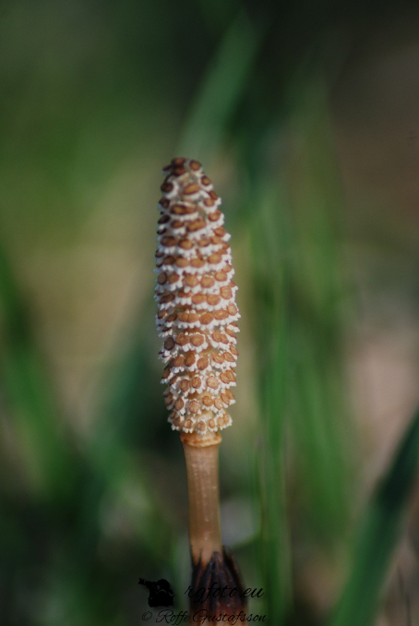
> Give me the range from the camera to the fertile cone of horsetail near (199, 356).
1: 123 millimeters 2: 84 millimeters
2
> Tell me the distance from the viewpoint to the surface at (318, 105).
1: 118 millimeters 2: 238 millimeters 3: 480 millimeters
1
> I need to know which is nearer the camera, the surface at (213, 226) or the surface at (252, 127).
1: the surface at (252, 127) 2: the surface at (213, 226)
2
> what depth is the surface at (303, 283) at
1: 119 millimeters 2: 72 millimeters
1
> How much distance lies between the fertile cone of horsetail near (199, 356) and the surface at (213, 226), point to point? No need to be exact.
14 millimeters.
